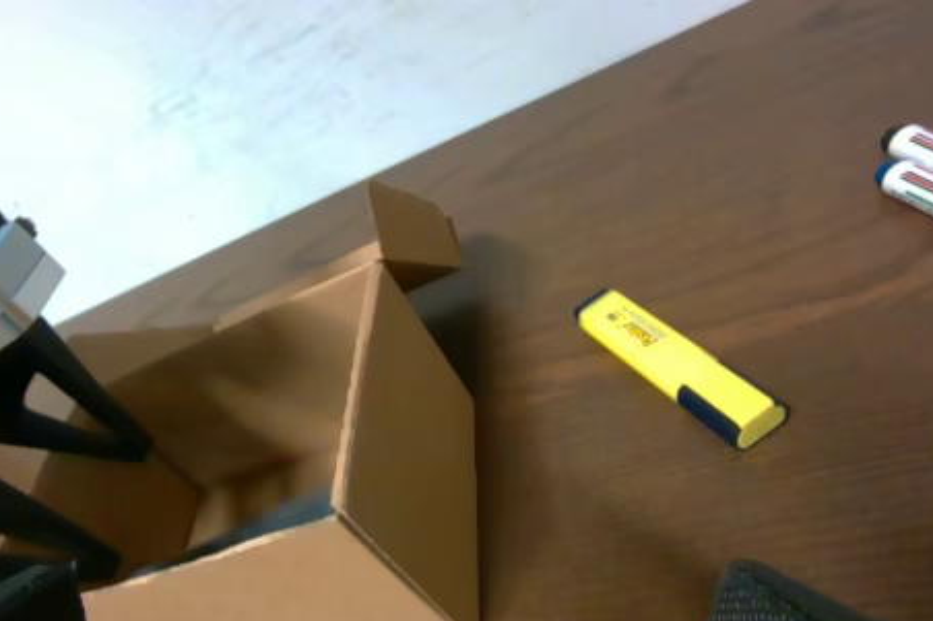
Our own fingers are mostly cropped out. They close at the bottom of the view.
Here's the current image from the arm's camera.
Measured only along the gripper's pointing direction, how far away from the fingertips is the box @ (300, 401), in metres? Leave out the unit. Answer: 0.248
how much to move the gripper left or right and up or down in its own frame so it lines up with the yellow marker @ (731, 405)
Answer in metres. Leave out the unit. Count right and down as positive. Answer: [0.129, 0.046]
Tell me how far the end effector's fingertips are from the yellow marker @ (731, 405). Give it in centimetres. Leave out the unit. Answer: 20.5
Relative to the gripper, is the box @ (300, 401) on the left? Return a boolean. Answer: true
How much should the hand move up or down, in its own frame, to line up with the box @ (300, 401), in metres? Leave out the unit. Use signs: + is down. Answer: 0.094
